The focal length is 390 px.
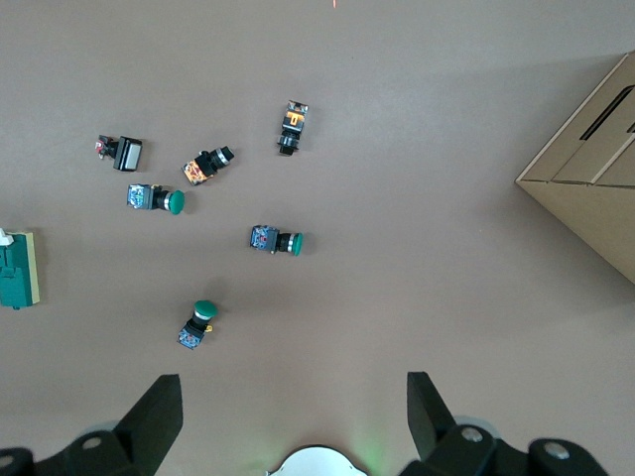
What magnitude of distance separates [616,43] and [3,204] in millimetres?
984

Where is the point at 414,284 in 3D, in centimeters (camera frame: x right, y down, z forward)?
(15.7, 7.4, 63.9)

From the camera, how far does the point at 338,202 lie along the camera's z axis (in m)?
0.615

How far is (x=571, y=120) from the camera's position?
578mm

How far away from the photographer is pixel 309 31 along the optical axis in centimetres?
56.6

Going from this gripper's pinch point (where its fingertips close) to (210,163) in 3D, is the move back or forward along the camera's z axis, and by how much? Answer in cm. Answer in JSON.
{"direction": "forward", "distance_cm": 41.8}

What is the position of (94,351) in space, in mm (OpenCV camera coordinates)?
(-394, 196, 667)

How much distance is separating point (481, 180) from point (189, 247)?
483 millimetres

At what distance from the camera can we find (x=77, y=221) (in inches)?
24.51

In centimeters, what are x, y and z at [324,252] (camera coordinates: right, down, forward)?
(0.8, 2.1, 63.0)

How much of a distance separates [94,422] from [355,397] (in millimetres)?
478

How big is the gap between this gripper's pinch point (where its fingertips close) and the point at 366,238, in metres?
0.474

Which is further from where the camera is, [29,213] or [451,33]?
[29,213]

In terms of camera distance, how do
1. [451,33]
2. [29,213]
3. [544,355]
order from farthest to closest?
1. [544,355]
2. [29,213]
3. [451,33]

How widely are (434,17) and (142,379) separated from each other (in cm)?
76.1

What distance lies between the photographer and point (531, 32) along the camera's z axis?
56.4 cm

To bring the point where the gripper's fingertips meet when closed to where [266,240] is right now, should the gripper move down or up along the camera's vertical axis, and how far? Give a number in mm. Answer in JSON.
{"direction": "up", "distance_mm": 58}

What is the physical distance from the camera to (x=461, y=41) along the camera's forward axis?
0.568 m

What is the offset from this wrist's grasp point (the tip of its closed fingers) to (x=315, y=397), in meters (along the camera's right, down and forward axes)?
(0.002, 0.221, 0.517)

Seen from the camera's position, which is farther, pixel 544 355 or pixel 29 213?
pixel 544 355

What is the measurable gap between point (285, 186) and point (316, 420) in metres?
0.421

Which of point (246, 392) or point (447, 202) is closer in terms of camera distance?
point (447, 202)

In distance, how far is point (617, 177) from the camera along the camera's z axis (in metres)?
0.405

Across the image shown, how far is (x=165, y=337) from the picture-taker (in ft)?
2.167

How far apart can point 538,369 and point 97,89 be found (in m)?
0.860

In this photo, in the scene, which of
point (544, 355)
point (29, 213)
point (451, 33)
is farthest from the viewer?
point (544, 355)

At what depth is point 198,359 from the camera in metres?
0.668
